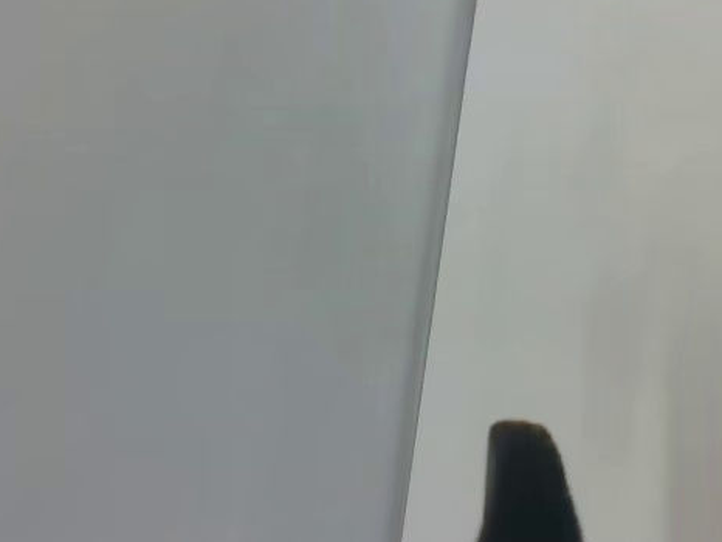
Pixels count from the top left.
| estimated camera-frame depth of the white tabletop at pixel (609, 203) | 66.8 cm |
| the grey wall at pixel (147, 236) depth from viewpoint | 57.4 cm |
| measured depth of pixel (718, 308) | 58.9 cm |
